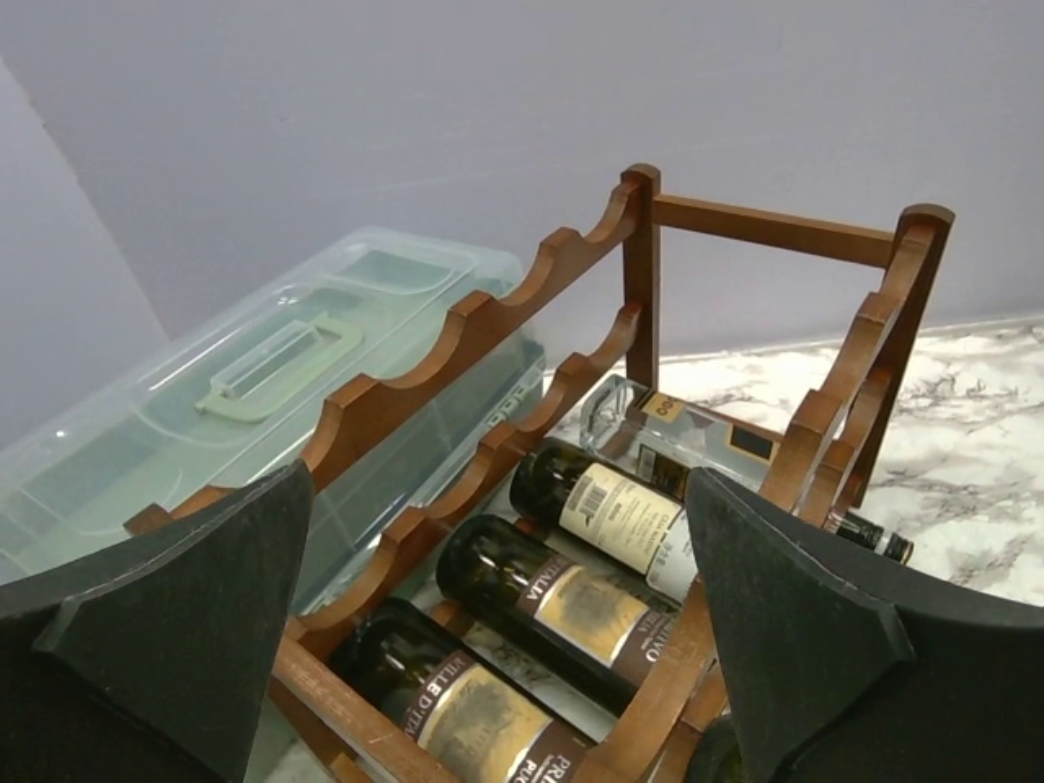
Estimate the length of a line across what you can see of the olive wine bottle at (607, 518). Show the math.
True span ≈ 6.0 cm
Endpoints: (593, 545), (632, 477)
Span in the image = √((632 − 593)² + (545 − 477)²) = 78 px
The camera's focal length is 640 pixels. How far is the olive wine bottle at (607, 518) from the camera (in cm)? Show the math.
Depth = focal length × true span / span in the image = 640 × 6.0 / 78 = 49.2 cm
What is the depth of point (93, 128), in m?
0.575
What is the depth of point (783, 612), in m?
0.094
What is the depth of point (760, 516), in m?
0.108
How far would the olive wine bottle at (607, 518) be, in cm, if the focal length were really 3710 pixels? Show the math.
Depth = focal length × true span / span in the image = 3710 × 6.0 / 78 = 285.4 cm
